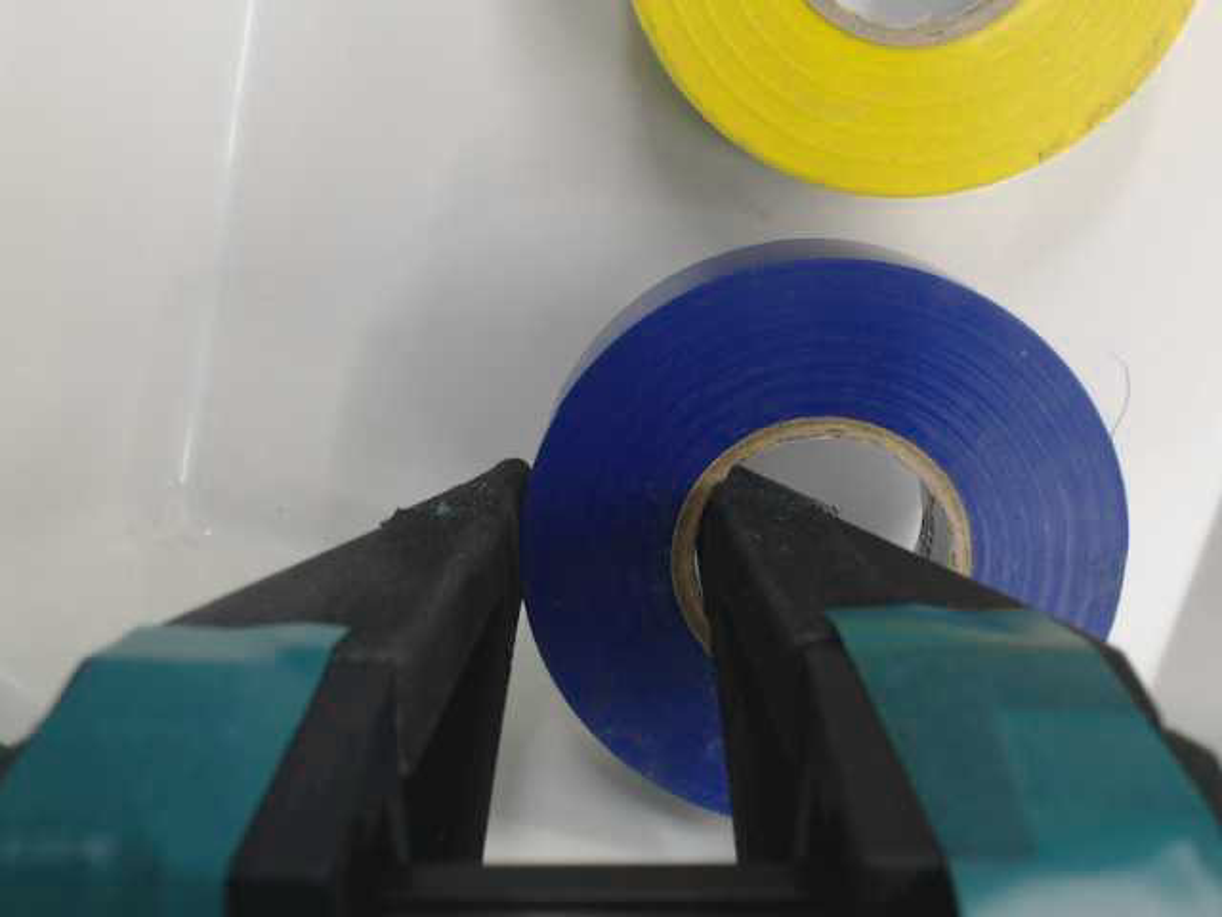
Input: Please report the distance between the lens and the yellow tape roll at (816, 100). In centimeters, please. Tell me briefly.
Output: Somewhere near 15.4 cm.
